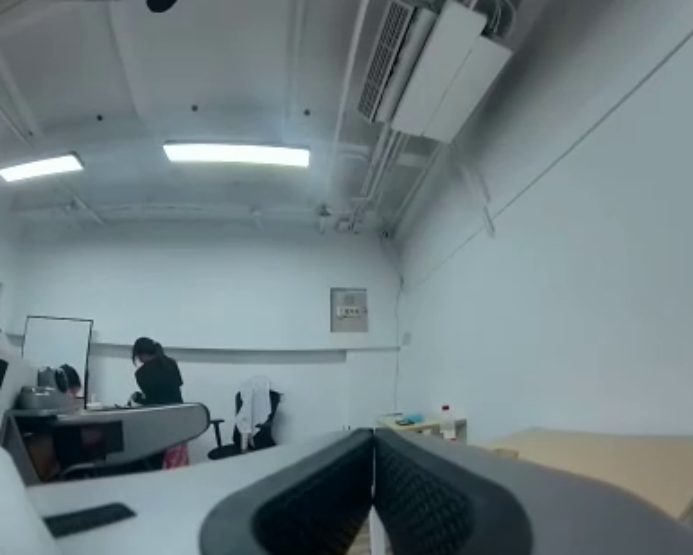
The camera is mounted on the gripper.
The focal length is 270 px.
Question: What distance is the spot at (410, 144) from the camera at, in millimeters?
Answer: 2597 mm

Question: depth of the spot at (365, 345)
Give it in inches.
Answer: 128.3 in

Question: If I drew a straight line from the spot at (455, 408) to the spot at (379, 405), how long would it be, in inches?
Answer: 46.2 in

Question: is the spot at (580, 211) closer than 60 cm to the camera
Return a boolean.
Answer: False

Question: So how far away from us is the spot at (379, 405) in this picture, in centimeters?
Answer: 304.4 cm

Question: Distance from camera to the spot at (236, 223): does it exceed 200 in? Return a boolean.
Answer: False

